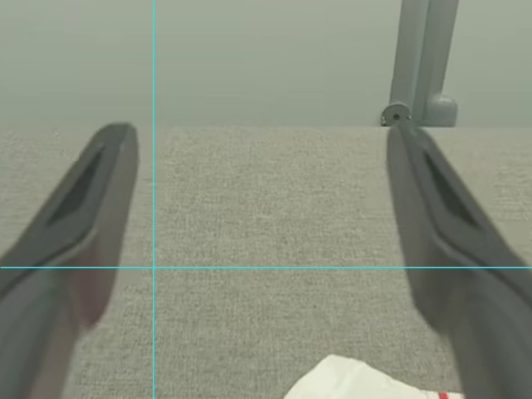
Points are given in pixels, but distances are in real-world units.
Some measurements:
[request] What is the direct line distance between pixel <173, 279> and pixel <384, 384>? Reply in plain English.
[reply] Approximately 116 mm.
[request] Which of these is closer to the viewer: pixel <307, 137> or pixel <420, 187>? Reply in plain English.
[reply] Pretty sure it's pixel <420, 187>.
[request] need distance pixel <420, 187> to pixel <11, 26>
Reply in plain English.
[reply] It's about 717 mm.
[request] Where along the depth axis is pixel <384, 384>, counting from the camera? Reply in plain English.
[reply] Depth: 259 mm.
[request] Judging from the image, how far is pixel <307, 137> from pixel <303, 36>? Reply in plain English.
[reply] Best guess: 297 mm.
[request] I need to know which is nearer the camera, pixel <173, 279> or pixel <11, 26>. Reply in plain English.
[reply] That's pixel <173, 279>.
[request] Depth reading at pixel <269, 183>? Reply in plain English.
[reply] It's about 395 mm away.
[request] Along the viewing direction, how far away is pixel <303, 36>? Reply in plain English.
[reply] 724 mm or so.
